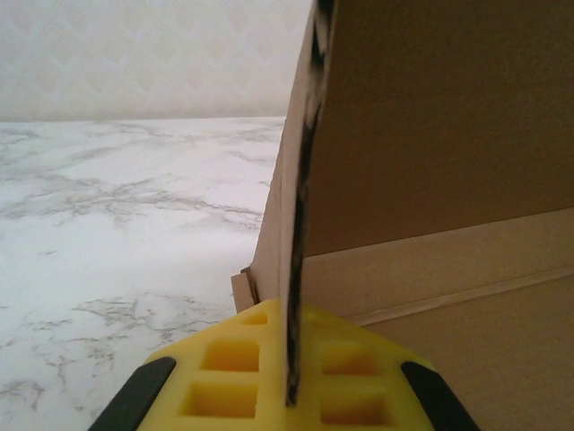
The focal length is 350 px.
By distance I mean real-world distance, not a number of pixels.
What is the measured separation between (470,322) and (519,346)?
25mm

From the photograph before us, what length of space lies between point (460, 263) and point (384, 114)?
0.401ft

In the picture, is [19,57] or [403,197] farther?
[19,57]

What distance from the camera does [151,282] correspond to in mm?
231

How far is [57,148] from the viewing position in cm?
40.2

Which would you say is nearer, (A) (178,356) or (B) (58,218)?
(A) (178,356)

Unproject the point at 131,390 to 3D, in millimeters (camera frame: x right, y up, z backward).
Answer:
(-25, -28, -56)

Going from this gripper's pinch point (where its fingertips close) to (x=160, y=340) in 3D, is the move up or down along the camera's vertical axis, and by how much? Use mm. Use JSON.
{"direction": "down", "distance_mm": 41}

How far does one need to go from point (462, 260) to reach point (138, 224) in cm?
23.4

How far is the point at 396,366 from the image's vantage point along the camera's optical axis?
2.47 inches

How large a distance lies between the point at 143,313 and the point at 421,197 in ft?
0.555

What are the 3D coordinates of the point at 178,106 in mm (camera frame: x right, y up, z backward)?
(-150, 149, -487)

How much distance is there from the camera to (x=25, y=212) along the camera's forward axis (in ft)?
0.971

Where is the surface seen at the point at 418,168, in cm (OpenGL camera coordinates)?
(4.8, 1.6, -12.6)

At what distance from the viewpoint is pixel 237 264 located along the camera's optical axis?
0.245m

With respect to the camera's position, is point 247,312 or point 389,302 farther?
point 389,302

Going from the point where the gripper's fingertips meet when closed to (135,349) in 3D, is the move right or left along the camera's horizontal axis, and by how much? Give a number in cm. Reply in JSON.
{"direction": "left", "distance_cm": 8.2}

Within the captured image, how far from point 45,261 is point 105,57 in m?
0.311

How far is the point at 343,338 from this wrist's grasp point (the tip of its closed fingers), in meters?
0.026

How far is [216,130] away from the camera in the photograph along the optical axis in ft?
1.472

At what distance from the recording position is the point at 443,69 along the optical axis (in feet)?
0.304

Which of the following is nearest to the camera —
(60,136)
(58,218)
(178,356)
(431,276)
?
(178,356)

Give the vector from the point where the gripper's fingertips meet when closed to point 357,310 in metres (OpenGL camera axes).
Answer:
(0.037, -0.021, -0.089)

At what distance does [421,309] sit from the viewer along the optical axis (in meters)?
0.194

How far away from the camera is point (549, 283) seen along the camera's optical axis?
8.40 inches

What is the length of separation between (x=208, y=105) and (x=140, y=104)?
93 millimetres

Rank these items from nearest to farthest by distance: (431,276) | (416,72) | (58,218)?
(416,72) < (431,276) < (58,218)
